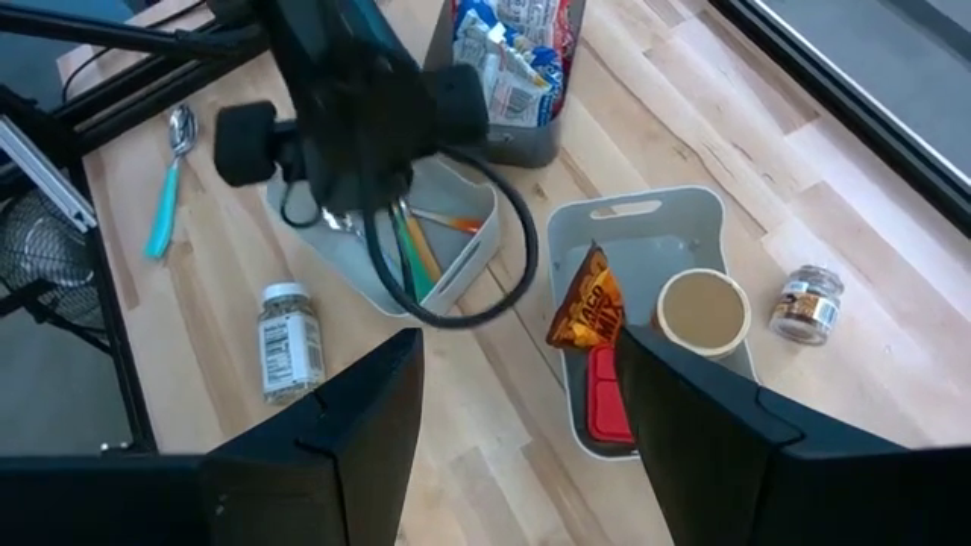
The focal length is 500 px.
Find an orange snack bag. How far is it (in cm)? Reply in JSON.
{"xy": [590, 304], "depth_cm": 37.6}
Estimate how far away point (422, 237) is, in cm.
49.0
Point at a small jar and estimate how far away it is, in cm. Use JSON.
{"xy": [803, 301], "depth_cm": 38.3}
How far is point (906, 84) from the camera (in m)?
1.374
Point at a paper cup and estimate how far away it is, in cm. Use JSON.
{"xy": [703, 308], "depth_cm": 32.3}
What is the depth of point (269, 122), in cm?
33.7
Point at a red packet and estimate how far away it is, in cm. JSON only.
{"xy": [609, 402], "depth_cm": 33.8}
